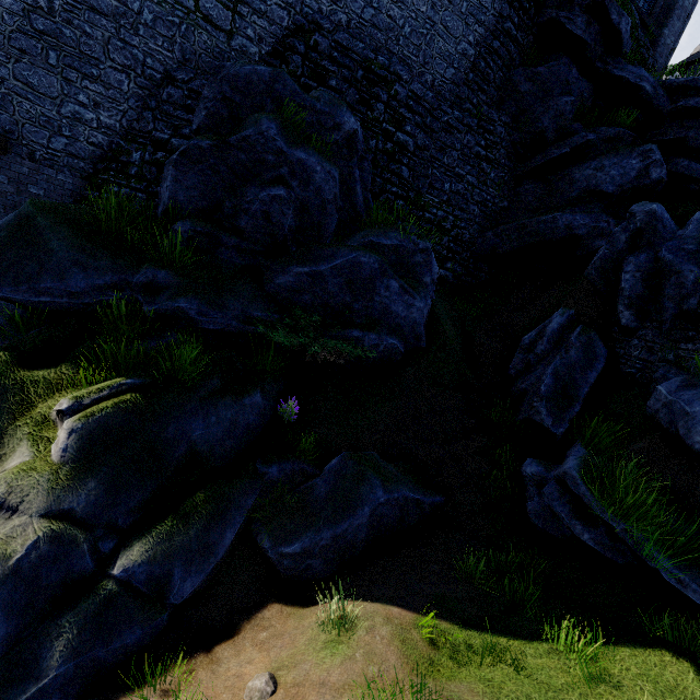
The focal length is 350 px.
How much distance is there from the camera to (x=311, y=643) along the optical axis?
173 inches

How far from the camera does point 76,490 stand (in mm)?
4527

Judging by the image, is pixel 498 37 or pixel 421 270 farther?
pixel 498 37

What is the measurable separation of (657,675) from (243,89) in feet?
42.1

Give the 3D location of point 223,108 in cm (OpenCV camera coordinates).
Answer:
(-312, -596, 866)

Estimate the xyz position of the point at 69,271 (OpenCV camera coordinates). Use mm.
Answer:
(-5072, -1414, 6328)

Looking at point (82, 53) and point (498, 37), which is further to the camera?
point (498, 37)

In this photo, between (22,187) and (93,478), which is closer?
(93,478)

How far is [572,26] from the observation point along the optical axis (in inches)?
502

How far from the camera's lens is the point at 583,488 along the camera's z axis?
5.44m

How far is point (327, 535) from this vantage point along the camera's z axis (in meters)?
5.68

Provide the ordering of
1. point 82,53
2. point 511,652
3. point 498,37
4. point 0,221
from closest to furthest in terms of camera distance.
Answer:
point 511,652 < point 0,221 < point 82,53 < point 498,37

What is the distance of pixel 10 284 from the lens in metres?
6.02

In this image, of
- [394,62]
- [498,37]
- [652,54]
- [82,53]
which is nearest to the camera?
[82,53]

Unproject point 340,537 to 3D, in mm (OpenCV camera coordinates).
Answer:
(-155, 3130, 5840)

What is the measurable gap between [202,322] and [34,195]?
7.10m

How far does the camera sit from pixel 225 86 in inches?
336

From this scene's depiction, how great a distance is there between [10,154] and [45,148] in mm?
797

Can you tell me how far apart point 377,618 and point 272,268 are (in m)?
7.01

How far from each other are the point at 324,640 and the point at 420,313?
23.1ft

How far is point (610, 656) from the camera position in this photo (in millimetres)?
4320

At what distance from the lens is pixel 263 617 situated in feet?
17.1

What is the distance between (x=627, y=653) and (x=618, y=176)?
14.6 metres
